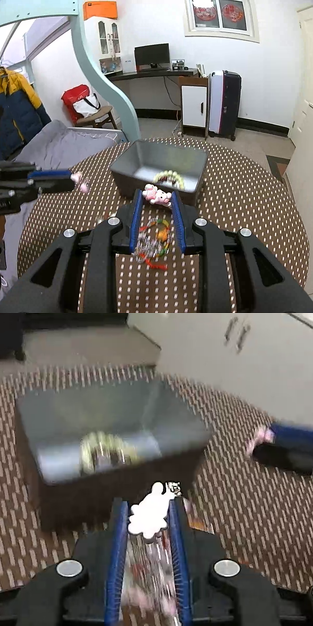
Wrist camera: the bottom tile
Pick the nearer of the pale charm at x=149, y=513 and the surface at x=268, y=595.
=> Comparing the pale charm at x=149, y=513 with the surface at x=268, y=595, the nearer to the camera is the surface at x=268, y=595.
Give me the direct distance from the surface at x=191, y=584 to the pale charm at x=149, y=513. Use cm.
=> The estimated distance from the pale charm at x=149, y=513 to the surface at x=191, y=584 is 5.6 cm.
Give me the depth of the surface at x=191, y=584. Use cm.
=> The z-distance from the camera to the surface at x=191, y=584 is 7.5 cm.
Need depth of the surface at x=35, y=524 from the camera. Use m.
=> From the lens, the surface at x=35, y=524 is about 0.230 m away.
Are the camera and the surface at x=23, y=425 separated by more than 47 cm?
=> Nope.
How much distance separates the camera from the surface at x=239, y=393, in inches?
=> The surface at x=239, y=393 sits 46.5 in from the camera.
